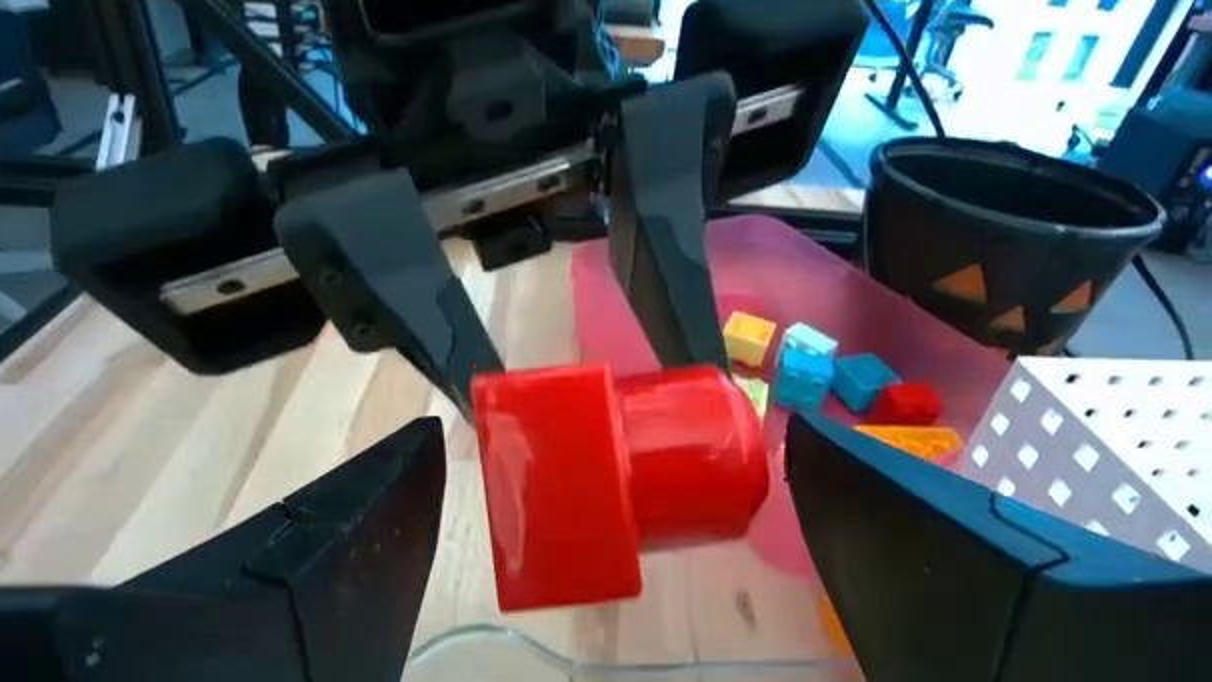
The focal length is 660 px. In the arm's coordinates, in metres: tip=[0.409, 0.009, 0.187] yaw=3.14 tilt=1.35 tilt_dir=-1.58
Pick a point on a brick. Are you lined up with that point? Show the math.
Brick: at (621, 475)
Spot straight below the gripper: below the image
Offset right in the image ≈ -0.005 m
Offset up in the image ≈ -0.021 m, ignoring height (the point only appears above the landing spot because of the viewpoint)
Image right, in the arm's axes = (cos(yaw), sin(yaw)) = (cos(3.14), sin(3.14)) = (-1.000, 0.002)
Image up, in the arm's axes = (-sin(yaw), cos(yaw)) = (-0.002, -1.000)
Move = offset right × image right + offset up × image up = -0.005 × (-1.000, 0.002) + (-0.021) × (-0.002, -1.000) = (0.005, 0.021) m
Goal = tip + move = (0.409, 0.009) + (0.005, 0.021) = (0.414, 0.030) m
Length of the move = √(0.005² + 0.021²) = 0.022 m
Lined up (within 0.02 m)? 0.022 ≥ 0.02, so no
